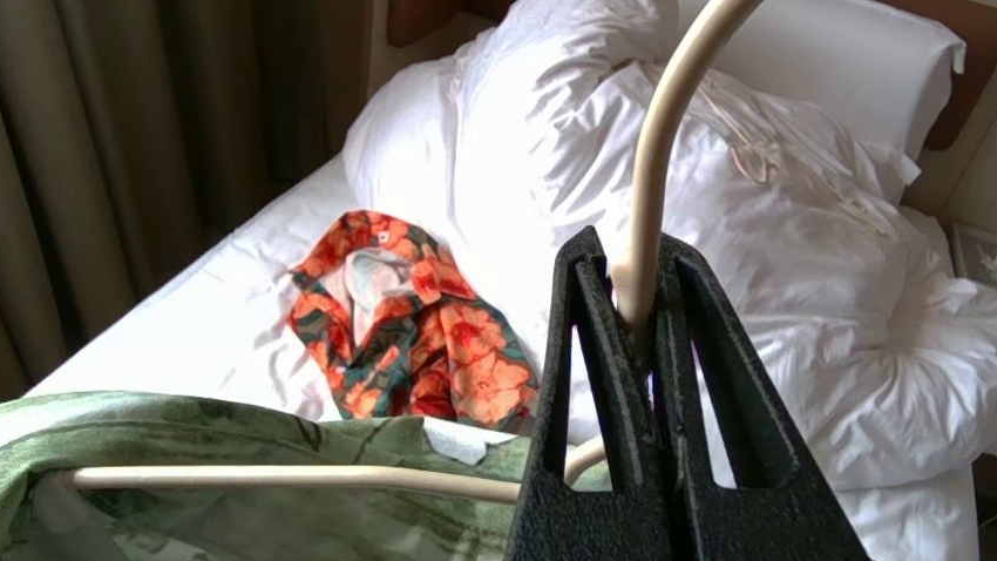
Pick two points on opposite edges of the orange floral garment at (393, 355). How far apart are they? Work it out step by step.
True size ≈ 23.4 cm
Opposite edges: (335, 404), (473, 289)
Apparent size = √((473 − 335)² + (404 − 289)²) = 180 px
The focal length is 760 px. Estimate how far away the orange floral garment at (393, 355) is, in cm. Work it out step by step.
Distance from the camera = focal length × true size / apparent size = 760 × 23.4 / 180 = 98.8 cm
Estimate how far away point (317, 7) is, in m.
1.941
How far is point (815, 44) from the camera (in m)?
1.294
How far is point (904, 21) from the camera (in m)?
1.274
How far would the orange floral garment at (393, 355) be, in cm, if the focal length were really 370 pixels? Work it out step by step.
Distance from the camera = focal length × true size / apparent size = 370 × 23.4 / 180 = 48.1 cm
